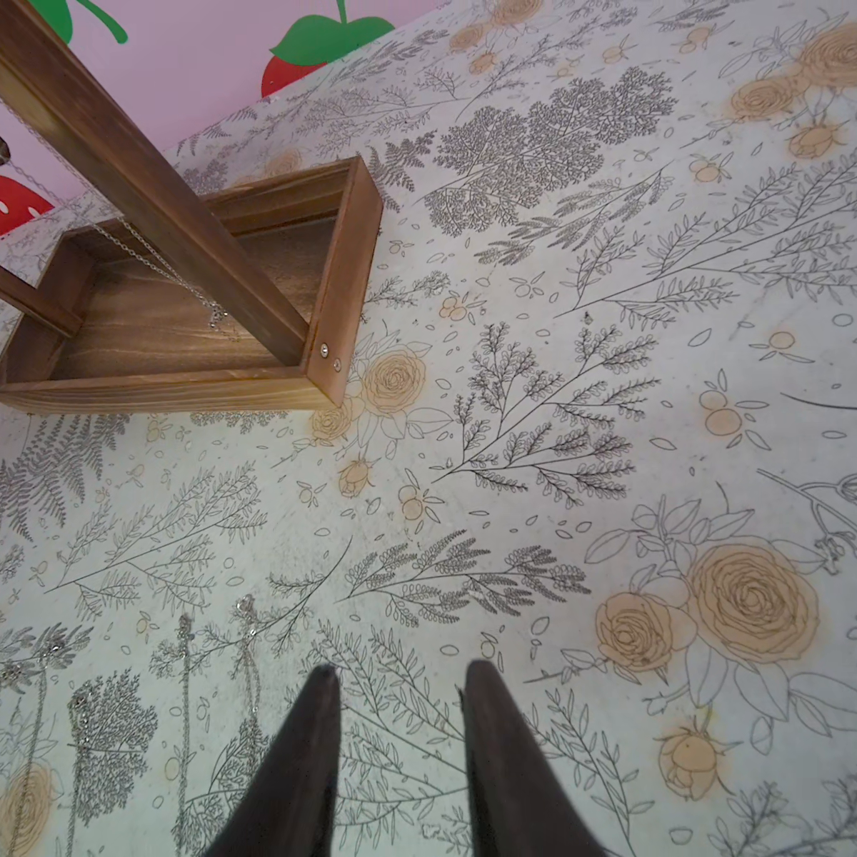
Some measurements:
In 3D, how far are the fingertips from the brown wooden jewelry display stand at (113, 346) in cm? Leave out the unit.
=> 33.6
